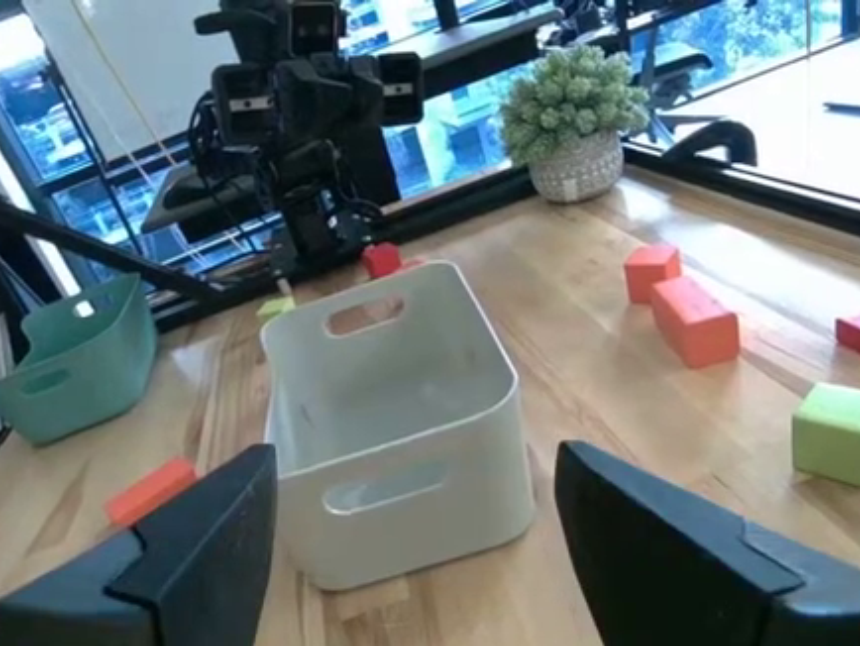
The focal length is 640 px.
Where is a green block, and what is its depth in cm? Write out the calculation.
Position in the image: (847, 417)
Endpoints: (836, 478), (852, 388)
Apparent size = √((852 − 836)² + (478 − 388)²) = 91 px
Physical size ≈ 4.0 cm
Distance = focal length × physical size / apparent size = 640 × 4.0 / 91 = 28.1 cm
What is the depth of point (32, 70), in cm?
304.9
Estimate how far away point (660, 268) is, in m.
0.44
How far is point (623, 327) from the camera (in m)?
0.44
